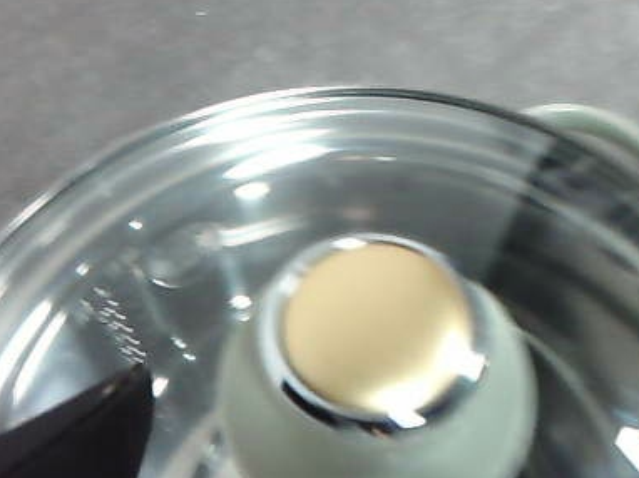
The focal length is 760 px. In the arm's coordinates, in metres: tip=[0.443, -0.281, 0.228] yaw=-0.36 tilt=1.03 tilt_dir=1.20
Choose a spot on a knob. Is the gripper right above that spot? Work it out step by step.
Knob: pixel (380, 390)
Going straight down, the gripper lands at: (407, 443)
Error right in the picture ~ -0.005 m
Error up in the picture ~ 0.010 m
Picture right, in the arm's axes = (cos(yaw), sin(yaw)) = (cos(-0.36), sin(-0.36)) = (0.936, -0.352)
Picture up, in the arm's axes = (-sin(yaw), cos(yaw)) = (0.352, 0.936)
Move = error right * picture right + error up * picture up = -0.005 * (0.936, -0.352) + 0.010 * (0.352, 0.936) = (-0.001, 0.011) m
Target = tip + move = (0.443, -0.281) + (-0.001, 0.011) = (0.442, -0.270) m
Length of the move = sqrt((-0.001)**2 + 0.011**2) = 0.011 m
Lined up (within 0.02 m)? 0.011 < 0.02, so yes
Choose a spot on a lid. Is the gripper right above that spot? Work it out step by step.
Lid: pixel (164, 248)
Going straight down, the gripper lands at: (407, 443)
Error right in the picture ~ -0.076 m
Error up in the picture ~ 0.087 m
Picture right, in the arm's axes = (cos(yaw), sin(yaw)) = (cos(-0.36), sin(-0.36)) = (0.936, -0.352)
Picture up, in the arm's axes = (-sin(yaw), cos(yaw)) = (0.352, 0.936)
Move = error right * picture right + error up * picture up = -0.076 * (0.936, -0.352) + 0.087 * (0.352, 0.936) = (-0.041, 0.108) m
Target = tip + move = (0.443, -0.281) + (-0.041, 0.108) = (0.402, -0.173) m
Length of the move = sqrt((-0.041)**2 + 0.108**2) = 0.116 m
Lined up (within 0.02 m)? 0.116 >= 0.02, so no
